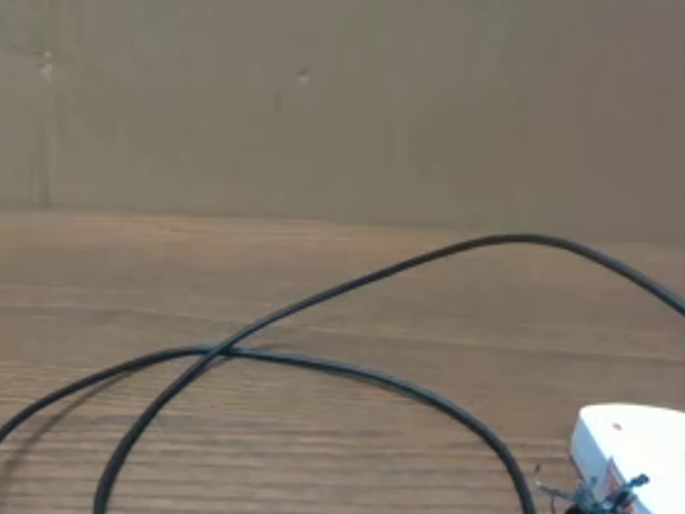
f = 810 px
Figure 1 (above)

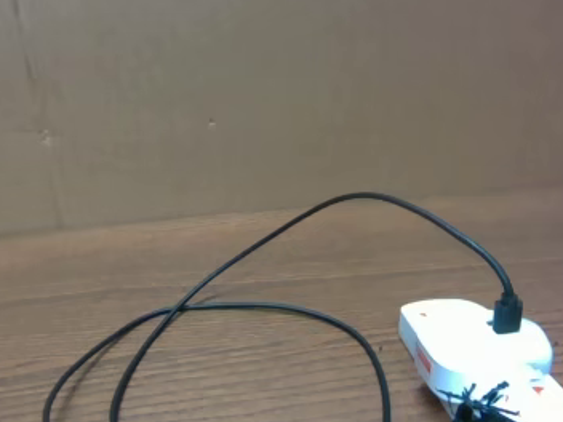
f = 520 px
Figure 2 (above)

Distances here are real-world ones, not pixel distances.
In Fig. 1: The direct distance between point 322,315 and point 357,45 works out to 204 millimetres.
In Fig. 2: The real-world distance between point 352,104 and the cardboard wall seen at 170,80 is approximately 204 millimetres.
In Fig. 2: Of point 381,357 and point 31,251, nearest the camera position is point 381,357.
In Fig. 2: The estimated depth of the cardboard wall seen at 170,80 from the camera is 566 millimetres.
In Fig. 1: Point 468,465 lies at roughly 403 millimetres from the camera.
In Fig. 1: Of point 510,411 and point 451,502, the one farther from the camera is point 510,411.
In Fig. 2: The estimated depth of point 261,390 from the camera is 356 millimetres.
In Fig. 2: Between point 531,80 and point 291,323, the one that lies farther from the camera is point 531,80.
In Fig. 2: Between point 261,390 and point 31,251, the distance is 348 millimetres.
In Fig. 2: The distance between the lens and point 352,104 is 605 millimetres.
